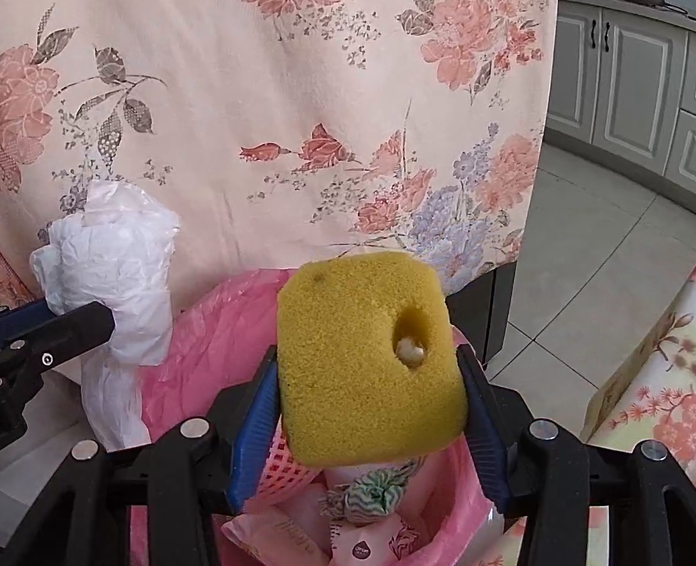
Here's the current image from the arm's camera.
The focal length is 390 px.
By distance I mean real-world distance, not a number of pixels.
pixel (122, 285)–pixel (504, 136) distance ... 47.3 centimetres.
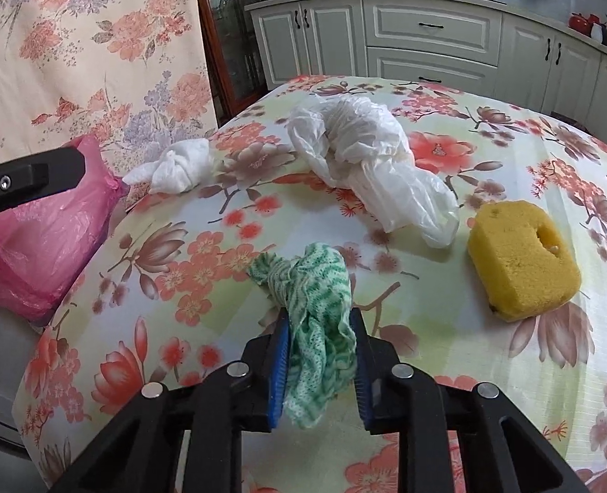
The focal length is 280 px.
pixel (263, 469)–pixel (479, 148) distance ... 29.5 centimetres.
